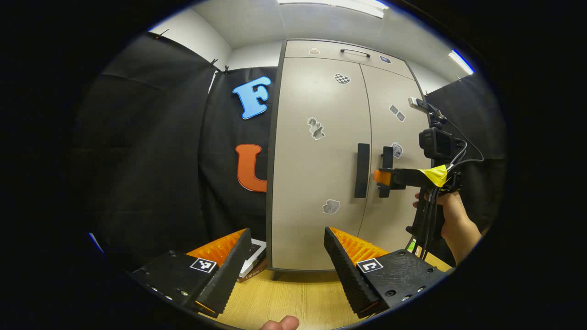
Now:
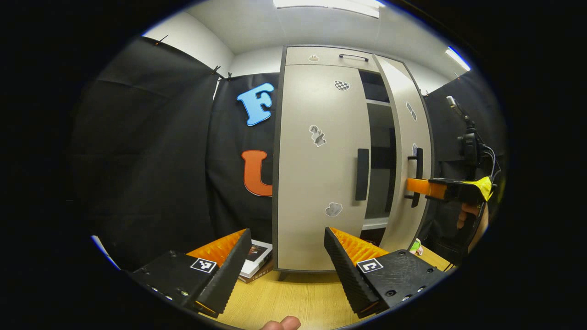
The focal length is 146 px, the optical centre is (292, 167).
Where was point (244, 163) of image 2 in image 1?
[238, 157]
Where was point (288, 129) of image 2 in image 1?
[285, 121]
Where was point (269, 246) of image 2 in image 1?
[263, 244]
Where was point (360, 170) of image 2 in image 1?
[360, 166]
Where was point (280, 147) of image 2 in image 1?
[276, 140]
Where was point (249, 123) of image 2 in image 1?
[244, 116]
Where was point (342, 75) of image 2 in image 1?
[343, 69]
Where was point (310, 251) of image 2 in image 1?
[305, 250]
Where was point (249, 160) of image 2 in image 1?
[243, 154]
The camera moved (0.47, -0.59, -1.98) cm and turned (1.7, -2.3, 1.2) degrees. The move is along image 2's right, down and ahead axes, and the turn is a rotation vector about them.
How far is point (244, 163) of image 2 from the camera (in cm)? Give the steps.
In image 1: (238, 157)
Lens distortion: small
Without the rotation = (238, 157) rotated by (-1.7, 2.3, -1.2) degrees = (244, 163)
Shift in x = 244 - 244 = 0 px, too small to triangulate
Depth ≈ 79.3 cm
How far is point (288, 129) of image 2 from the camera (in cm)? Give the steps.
In image 1: (285, 121)
Lens distortion: too large to triangulate
Depth ≈ 35.2 cm
